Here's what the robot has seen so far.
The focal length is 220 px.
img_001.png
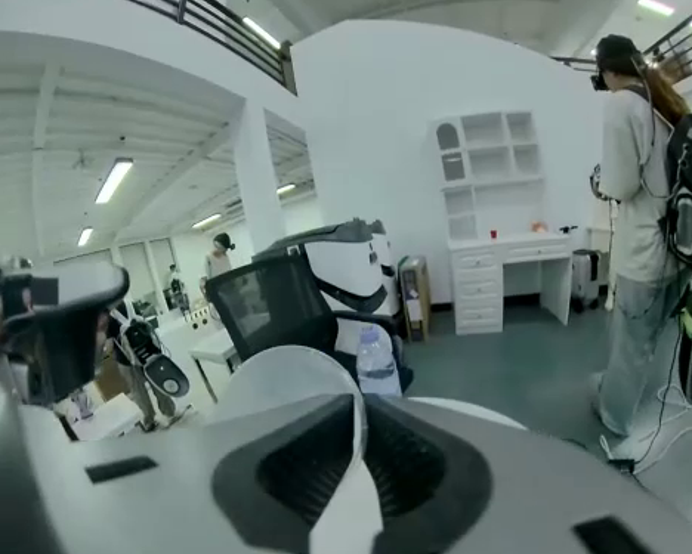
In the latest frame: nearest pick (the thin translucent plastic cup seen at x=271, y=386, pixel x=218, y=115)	the thin translucent plastic cup seen at x=271, y=386
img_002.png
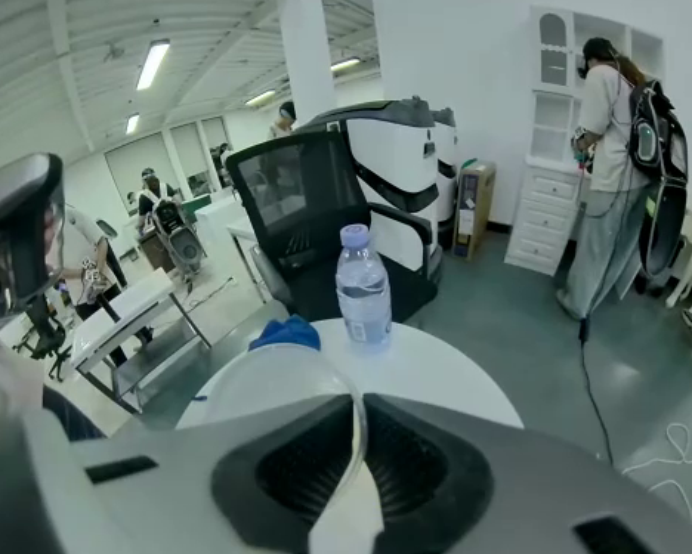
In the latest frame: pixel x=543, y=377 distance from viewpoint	75 cm
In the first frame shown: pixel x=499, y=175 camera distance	163 cm
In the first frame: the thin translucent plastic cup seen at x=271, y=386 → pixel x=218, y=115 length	286 cm
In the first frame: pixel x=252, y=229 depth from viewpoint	173 cm
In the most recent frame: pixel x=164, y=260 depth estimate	250 cm
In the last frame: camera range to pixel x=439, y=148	126 cm
